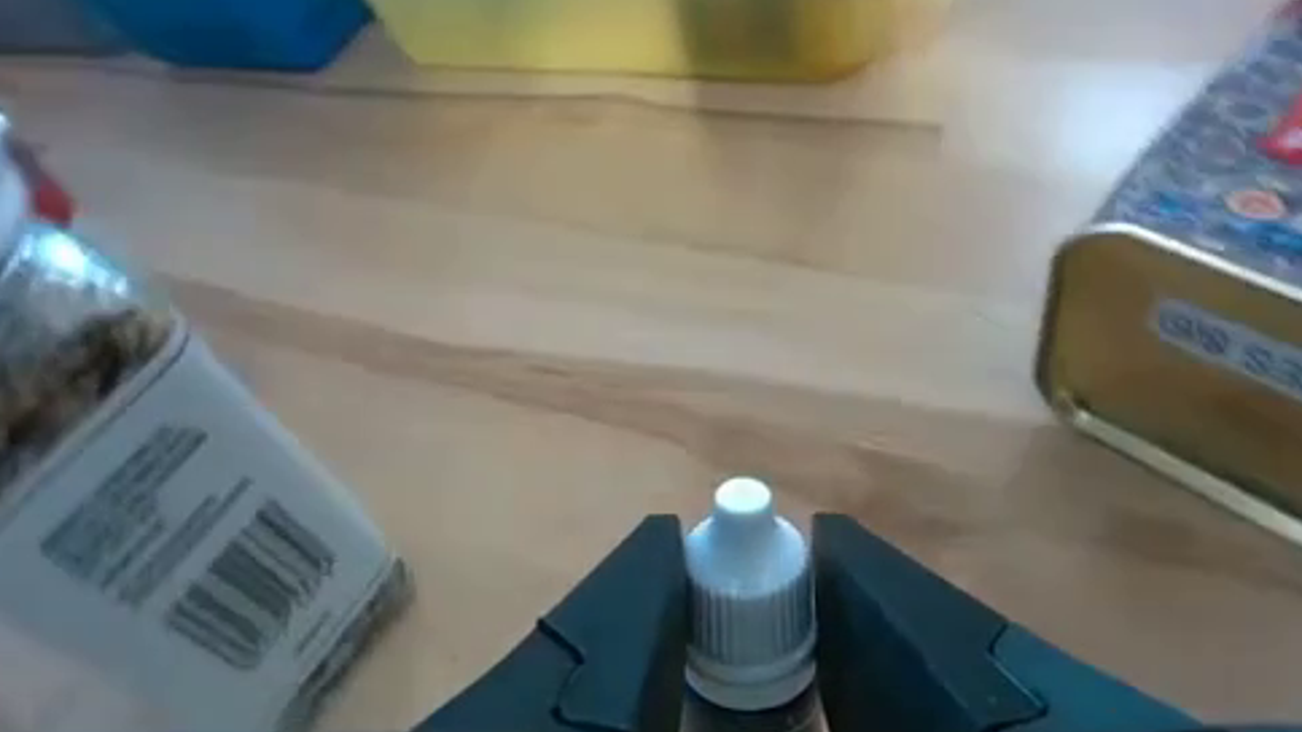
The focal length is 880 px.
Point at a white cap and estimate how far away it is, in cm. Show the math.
Location: (754, 617)
Edges: (750, 480), (750, 709)
Span in the image = 709 - 480 = 229 px
True span: about 2.5 cm
Depth = focal length * true span / span in the image = 880 * 2.5 / 229 = 9.6 cm
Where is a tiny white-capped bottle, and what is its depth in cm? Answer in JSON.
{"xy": [754, 725], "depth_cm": 9.8}
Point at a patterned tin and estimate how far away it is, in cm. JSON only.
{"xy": [1292, 340], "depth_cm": 11.9}
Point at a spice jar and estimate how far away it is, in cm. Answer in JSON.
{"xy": [68, 469], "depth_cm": 10.6}
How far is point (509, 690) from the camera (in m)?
0.06
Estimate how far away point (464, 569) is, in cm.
17.1
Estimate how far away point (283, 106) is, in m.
0.31
